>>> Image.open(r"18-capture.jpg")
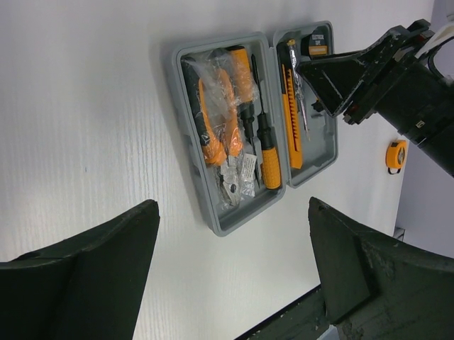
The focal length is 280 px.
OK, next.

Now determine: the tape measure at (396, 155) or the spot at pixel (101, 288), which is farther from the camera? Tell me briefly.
The tape measure at (396, 155) is further.
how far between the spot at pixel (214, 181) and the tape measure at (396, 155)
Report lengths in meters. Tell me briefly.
They're about 0.494 meters apart.
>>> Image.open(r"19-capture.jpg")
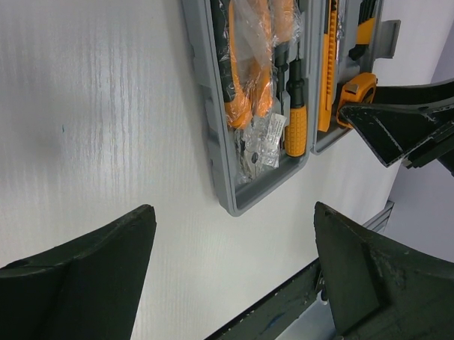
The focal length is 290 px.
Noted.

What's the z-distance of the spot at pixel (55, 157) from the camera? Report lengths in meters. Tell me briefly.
About 0.162 meters from the camera.
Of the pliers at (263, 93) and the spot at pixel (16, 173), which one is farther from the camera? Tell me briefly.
The pliers at (263, 93) is further away.
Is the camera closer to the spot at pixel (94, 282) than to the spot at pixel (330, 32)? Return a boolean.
True
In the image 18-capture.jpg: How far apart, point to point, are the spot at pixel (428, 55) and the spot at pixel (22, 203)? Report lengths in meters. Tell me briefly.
Somewhere around 0.354 meters.
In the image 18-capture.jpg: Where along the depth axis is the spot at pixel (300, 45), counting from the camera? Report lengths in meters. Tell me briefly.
Roughly 0.351 meters.
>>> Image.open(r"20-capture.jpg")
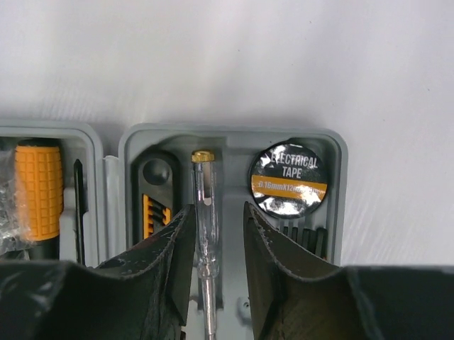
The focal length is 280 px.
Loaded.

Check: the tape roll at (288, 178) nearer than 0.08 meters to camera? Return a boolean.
False
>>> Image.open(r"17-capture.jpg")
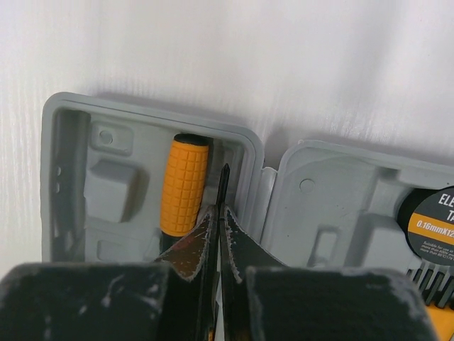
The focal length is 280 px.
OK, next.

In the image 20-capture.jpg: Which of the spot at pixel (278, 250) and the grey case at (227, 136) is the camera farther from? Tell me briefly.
It's the grey case at (227, 136).
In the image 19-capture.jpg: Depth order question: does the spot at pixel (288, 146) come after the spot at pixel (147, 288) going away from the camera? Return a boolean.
True
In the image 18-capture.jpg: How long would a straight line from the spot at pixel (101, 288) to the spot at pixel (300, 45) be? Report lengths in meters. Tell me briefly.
Roughly 0.354 meters in a straight line.
